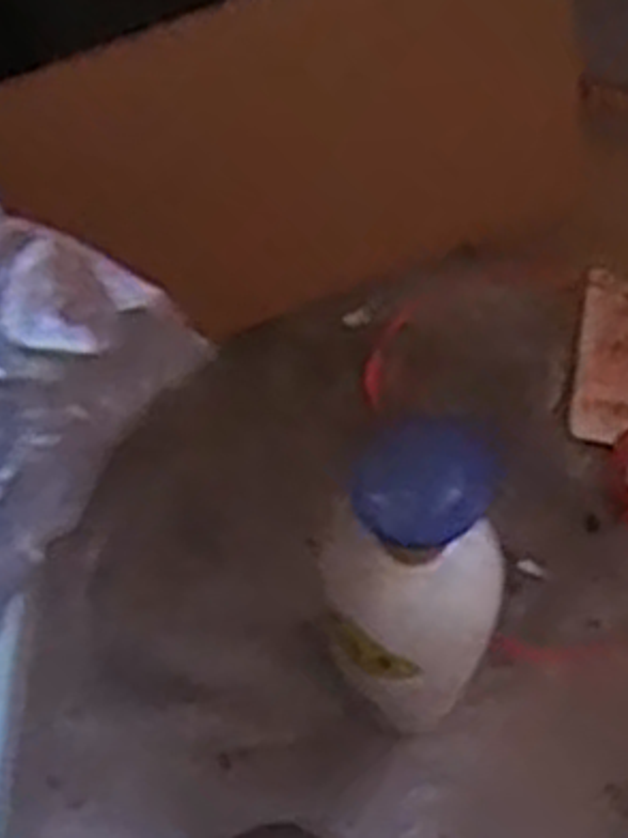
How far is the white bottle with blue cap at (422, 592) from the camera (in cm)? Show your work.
Edges: (402, 421), (422, 732)
Real size ≈ 13.5 cm
Size in pixels = √((422 − 402)² + (732 − 421)²) = 312 px
Focal length ≈ 1500 px
Depth = focal length × real size ÷ size in pixels = 1500 × 13.5 ÷ 312 = 64.9 cm
